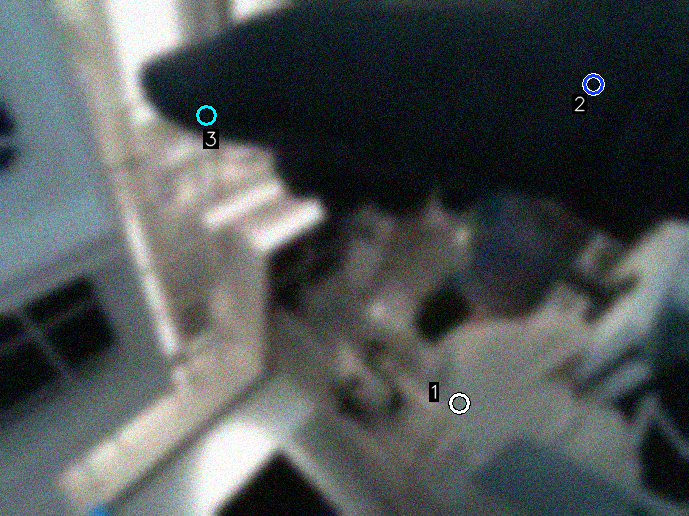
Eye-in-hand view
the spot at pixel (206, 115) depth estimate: 81 mm
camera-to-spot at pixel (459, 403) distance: 1047 mm
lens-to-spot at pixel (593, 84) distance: 52 mm
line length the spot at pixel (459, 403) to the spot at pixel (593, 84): 1094 mm
